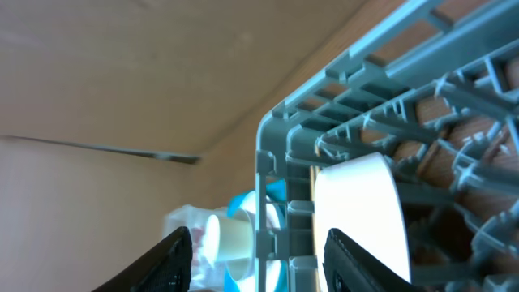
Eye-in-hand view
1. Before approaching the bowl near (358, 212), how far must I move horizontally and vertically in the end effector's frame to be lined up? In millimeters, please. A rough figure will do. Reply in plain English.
It's 71 mm to the right and 49 mm down.
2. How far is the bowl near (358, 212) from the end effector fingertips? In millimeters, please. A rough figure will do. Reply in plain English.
I estimate 115 mm.
